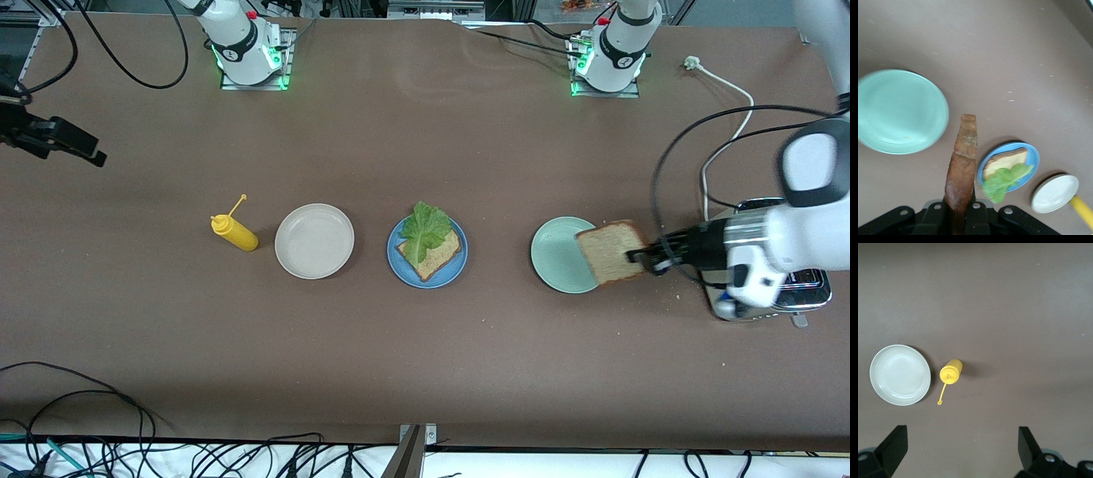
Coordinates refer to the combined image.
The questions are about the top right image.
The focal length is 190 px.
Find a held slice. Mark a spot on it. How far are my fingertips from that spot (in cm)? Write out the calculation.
Where the fingertips would meet: at (961, 191), depth ≈ 16.4 cm
Held slice: at (962, 167), depth ≈ 12.2 cm
Ahead = object depth - fingertip depth = 12.2 - 16.4 = -4.2 cm
Right of the fingertips ≈ 0.3 cm
Down from the fingertips ≈ -3.2 cm
Distance = √(ahead² + right² + down²) = √((-4.2)² + 0.3² + (-3.2)²) = 5.3 cm
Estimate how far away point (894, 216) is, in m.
0.105
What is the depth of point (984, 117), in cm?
50.6
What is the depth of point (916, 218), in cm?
11.2
